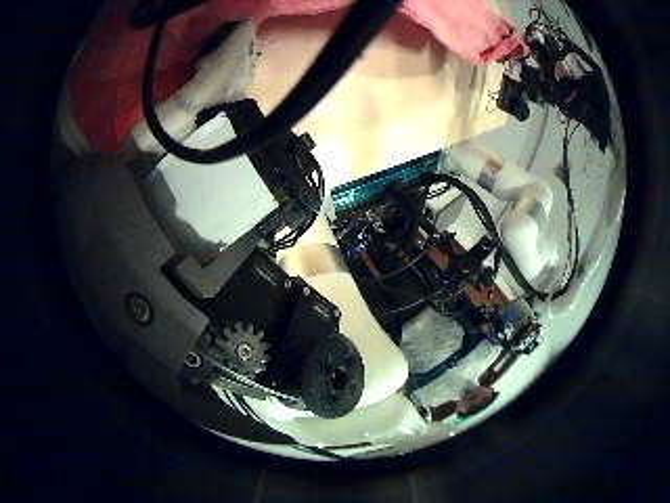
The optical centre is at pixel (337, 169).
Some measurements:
<question>What's the depth of the point at x=432, y=118 in this frame?</question>
<answer>Around 259 mm.</answer>
<question>camera to the point at x=384, y=227 distance pls</question>
<answer>Its depth is about 587 mm.</answer>
<question>Okay, the point at x=367, y=133 versus the point at x=350, y=239: which one's closer to the camera?</question>
<answer>the point at x=367, y=133</answer>
<question>Estimate depth: the point at x=476, y=105.</question>
<answer>The camera is 294 mm from the point at x=476, y=105.</answer>
<question>How far does the point at x=350, y=239 sit from the point at x=300, y=254?</question>
<answer>Estimated: 374 mm.</answer>
<question>Does the point at x=405, y=154 fall at a range of less than 100 mm from the camera?</question>
<answer>No</answer>
<question>Find out if the point at x=300, y=254 is farther than 400 mm from the camera</question>
<answer>No</answer>
